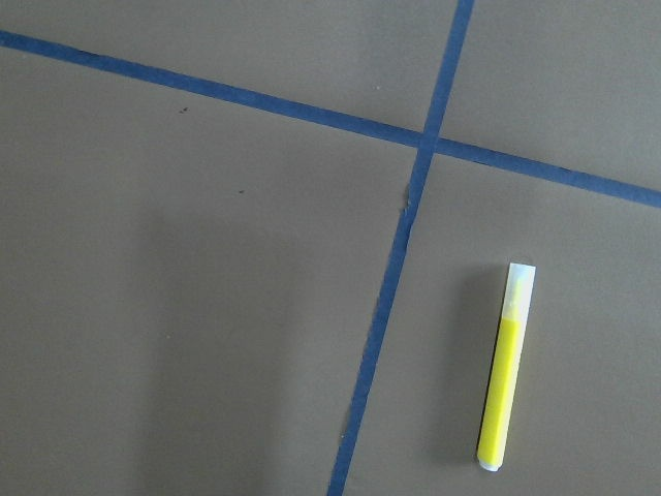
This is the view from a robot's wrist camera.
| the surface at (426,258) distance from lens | 31.2 centimetres |
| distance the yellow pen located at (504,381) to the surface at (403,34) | 23.2 centimetres |
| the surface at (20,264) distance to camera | 31.9 centimetres |
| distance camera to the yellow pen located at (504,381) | 30.5 centimetres |
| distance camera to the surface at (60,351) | 32.0 centimetres |
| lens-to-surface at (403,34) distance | 30.8 centimetres |
